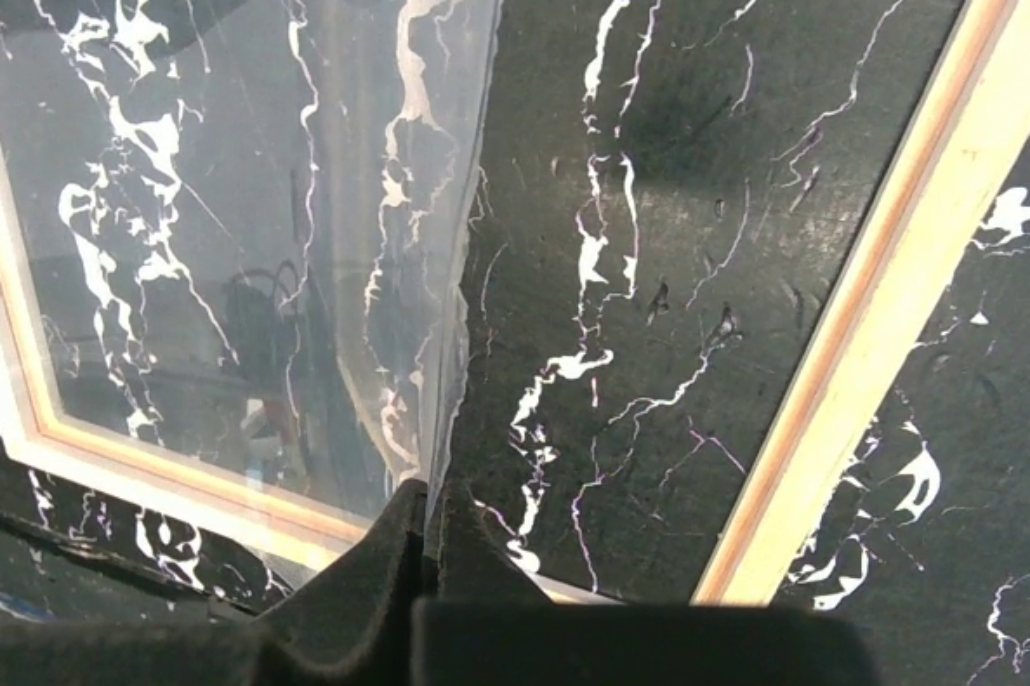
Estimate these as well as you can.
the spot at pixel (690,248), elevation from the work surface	0.0 cm
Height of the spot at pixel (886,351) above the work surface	1.9 cm
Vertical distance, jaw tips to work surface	11.2 cm
